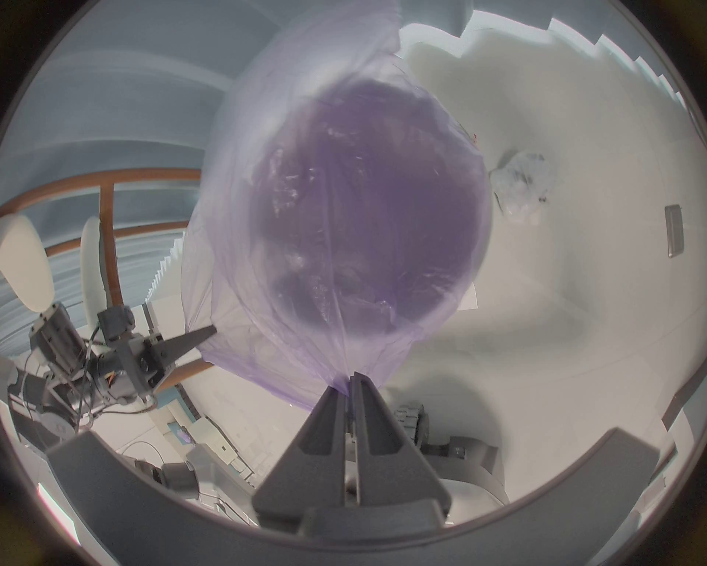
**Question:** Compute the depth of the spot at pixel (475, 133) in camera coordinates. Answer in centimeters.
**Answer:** 24.8

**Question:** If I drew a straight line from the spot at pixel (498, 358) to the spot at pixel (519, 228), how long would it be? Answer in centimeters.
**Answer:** 23.0

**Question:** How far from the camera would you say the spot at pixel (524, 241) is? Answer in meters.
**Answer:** 0.241

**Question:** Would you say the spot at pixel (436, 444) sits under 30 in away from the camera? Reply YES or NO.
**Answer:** YES.

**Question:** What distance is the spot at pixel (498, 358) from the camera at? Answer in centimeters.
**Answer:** 28.3

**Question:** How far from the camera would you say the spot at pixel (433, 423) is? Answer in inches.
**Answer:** 13.8

